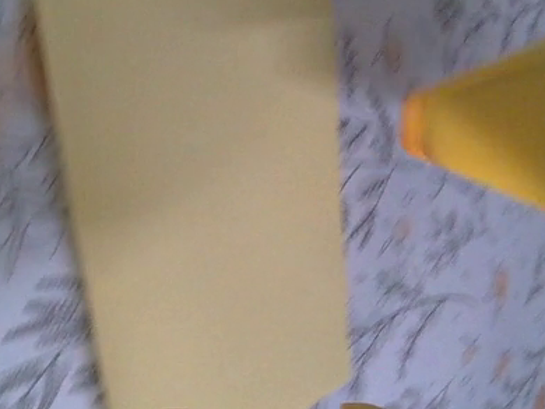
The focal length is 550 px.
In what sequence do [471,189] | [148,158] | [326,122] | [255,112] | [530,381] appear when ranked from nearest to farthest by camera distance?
[148,158] → [255,112] → [326,122] → [471,189] → [530,381]

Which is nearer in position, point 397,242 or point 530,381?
point 397,242

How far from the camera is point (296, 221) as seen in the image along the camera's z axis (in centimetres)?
17.9

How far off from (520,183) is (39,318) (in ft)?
0.361

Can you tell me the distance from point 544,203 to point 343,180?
9.1cm

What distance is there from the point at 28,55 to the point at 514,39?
0.226 m

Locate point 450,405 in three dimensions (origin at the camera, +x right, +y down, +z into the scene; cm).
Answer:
(8.5, 9.6, 25.7)

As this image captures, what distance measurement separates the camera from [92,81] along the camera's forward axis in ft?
0.427

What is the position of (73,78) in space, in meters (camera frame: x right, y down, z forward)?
(-0.047, -0.029, 0.127)

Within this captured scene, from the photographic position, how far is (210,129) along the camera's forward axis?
153 mm

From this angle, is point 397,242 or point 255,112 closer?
point 255,112

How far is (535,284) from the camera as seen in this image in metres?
0.307

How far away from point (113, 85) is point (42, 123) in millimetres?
20

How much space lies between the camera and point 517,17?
0.864ft

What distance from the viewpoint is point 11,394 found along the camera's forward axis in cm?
12.2

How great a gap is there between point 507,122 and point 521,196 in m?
0.015

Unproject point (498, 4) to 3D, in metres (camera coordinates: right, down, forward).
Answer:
(0.101, -0.089, 0.251)

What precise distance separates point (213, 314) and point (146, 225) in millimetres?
36

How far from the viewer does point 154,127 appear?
14.2 centimetres

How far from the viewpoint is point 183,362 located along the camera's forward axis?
154 mm

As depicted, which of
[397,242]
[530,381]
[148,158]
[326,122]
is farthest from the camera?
[530,381]

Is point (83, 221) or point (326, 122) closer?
point (83, 221)

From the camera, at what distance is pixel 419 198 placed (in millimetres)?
224
